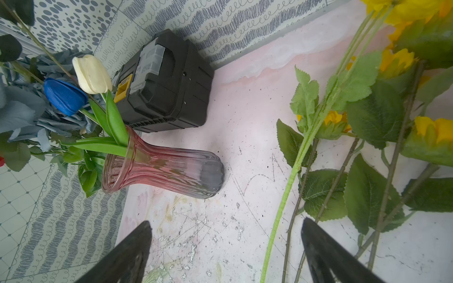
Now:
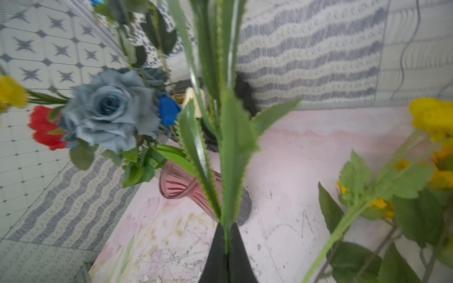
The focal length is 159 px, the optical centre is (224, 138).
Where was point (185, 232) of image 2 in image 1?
[174, 215]
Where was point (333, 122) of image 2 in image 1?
[287, 49]
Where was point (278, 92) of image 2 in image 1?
[226, 38]
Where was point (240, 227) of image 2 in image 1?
[218, 193]
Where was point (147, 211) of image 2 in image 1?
[139, 208]
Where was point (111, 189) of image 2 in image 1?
[100, 200]
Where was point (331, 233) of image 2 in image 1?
[292, 166]
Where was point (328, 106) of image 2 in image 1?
[281, 33]
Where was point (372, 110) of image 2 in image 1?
[325, 18]
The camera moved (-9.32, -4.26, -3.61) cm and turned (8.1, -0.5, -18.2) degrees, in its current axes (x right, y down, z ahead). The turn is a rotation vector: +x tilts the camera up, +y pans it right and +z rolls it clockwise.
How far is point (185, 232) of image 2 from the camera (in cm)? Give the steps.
In image 1: (174, 215)
Lens distortion: small, but non-square pixels can throw off triangulation
Depth by eye ≈ 46.0 cm
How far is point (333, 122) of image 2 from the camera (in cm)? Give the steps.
In image 1: (287, 49)
Lens distortion: small, but non-square pixels can throw off triangulation
Depth by eye ≈ 40.8 cm
